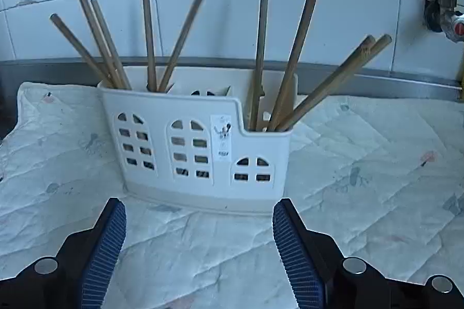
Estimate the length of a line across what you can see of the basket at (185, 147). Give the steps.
Physical size ≈ 15.3 cm
Edges: (190, 206), (196, 67)
Size in pixels = sqrt((196 - 190)^2 + (206 - 67)^2) = 139 px
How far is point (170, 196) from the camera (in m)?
0.36
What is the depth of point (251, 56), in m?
0.43
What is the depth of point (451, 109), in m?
0.33
